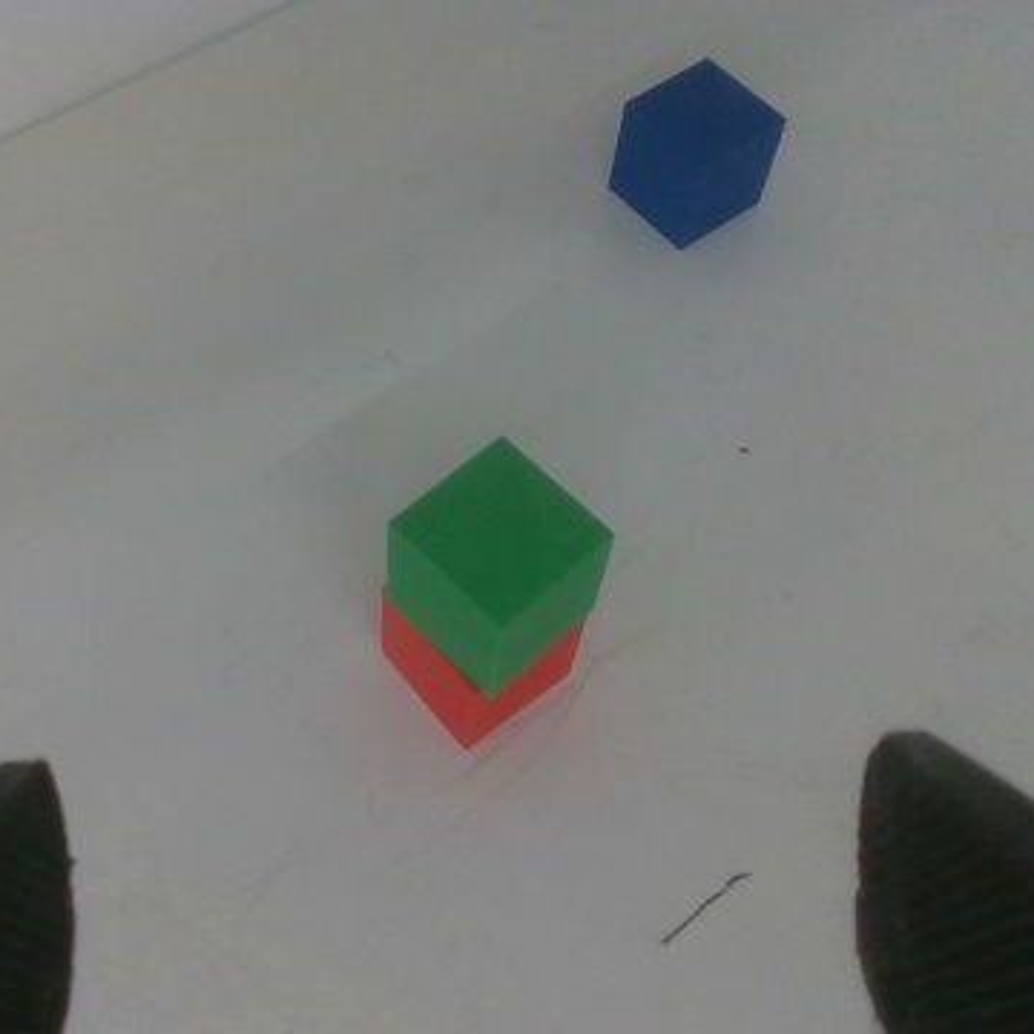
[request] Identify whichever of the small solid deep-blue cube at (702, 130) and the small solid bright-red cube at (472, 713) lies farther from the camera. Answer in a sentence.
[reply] Of the small solid deep-blue cube at (702, 130) and the small solid bright-red cube at (472, 713), the more distant from the viewpoint is the small solid deep-blue cube.
